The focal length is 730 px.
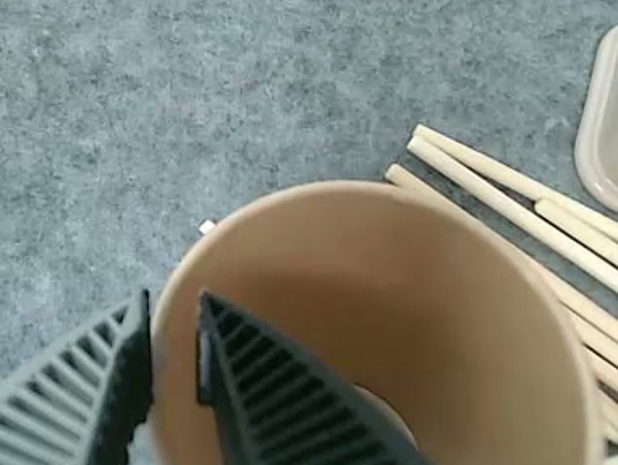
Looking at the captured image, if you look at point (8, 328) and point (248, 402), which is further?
point (8, 328)

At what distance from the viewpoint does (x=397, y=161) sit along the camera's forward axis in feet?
0.827

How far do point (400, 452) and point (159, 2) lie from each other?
19.8cm

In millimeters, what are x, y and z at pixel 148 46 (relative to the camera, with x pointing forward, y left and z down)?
(244, 55, -64)

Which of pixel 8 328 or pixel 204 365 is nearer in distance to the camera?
pixel 204 365

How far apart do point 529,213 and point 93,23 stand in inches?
6.15

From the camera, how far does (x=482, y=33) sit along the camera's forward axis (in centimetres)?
26.2

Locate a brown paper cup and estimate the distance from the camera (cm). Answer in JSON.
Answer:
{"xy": [395, 337], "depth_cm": 18.2}

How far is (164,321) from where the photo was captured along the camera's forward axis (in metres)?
0.135

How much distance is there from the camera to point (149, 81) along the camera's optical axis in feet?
0.792

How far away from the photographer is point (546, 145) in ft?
0.848

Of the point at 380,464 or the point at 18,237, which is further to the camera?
the point at 18,237

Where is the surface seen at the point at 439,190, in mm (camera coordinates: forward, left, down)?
(248, -42, -14)

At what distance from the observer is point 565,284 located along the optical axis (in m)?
0.236

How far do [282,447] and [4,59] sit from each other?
7.31 inches

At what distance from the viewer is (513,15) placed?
265 millimetres

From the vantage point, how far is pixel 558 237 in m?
0.241

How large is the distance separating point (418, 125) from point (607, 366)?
0.090 m
